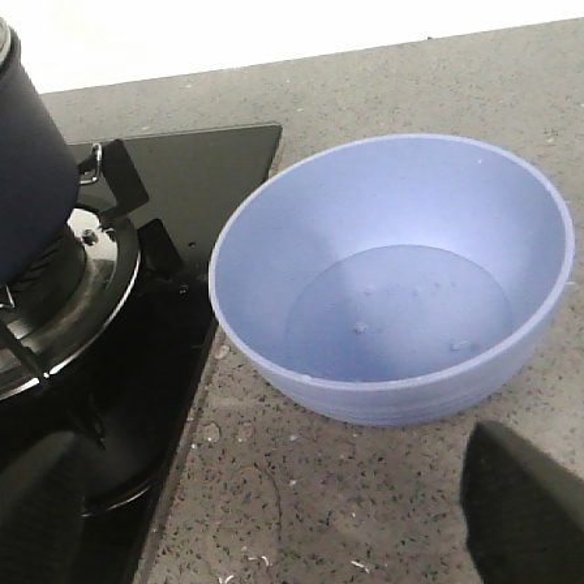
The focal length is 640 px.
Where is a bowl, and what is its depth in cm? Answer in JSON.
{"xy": [386, 279], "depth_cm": 32.8}
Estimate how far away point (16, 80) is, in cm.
30.5
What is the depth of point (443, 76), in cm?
46.9
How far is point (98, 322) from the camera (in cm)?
36.7
